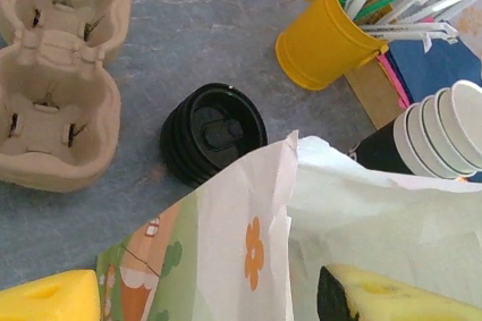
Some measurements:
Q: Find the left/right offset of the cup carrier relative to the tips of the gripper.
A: 12.3 cm left to line up with the cup carrier.
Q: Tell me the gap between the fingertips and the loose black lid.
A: 31.8 cm in a straight line.
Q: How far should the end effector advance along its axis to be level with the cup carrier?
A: That'd be 25.9 cm.
